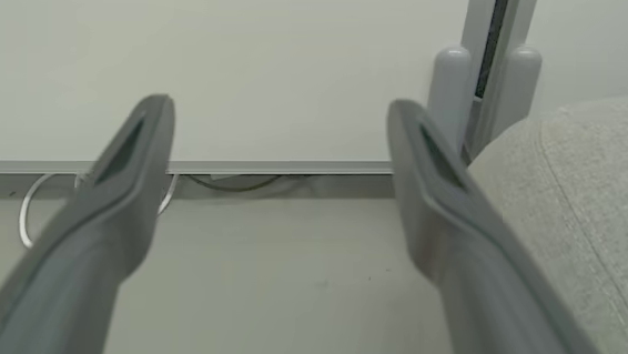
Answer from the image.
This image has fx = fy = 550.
Input: How far apart are the spot at pixel (412, 24) and the spot at pixel (425, 173) in real space, point to point? Reply in plain English.
Output: Straight-line distance, the spot at pixel (412, 24) to the spot at pixel (425, 173): 52.4 cm.
Input: The spot at pixel (353, 205) is how far from the spot at pixel (625, 171)? Answer in a sentence.
Output: The distance from the spot at pixel (625, 171) to the spot at pixel (353, 205) is 49.1 cm.
Input: What is the distance between the camera and the spot at pixel (618, 302)? Answer in a sentence.
Output: The distance from the camera to the spot at pixel (618, 302) is 22.7 cm.
Input: how far the spot at pixel (512, 26) from the spot at pixel (424, 148)
Answer in a sentence.
Output: The actual distance between the spot at pixel (512, 26) and the spot at pixel (424, 148) is close to 55.7 cm.
Input: Where along the depth axis is the spot at pixel (425, 173), counting from the camera? Answer in a sentence.
Output: The distance from the camera to the spot at pixel (425, 173) is 8.8 cm.
Input: How much farther into the scene does the spot at pixel (412, 24) lie than the spot at pixel (625, 171)? Answer in a sentence.
Output: The spot at pixel (412, 24) sits deeper in the scene than the spot at pixel (625, 171), by 30.6 cm.
Input: Looking at this photo, what's the depth of the spot at pixel (512, 26)? Answer in a sentence.
Output: The picture puts the spot at pixel (512, 26) at a depth of 58.9 cm.
Input: Find the distance between the spot at pixel (353, 205) and the camera. Answer in a sentence.
Output: The scene depth at the spot at pixel (353, 205) is 75.1 cm.
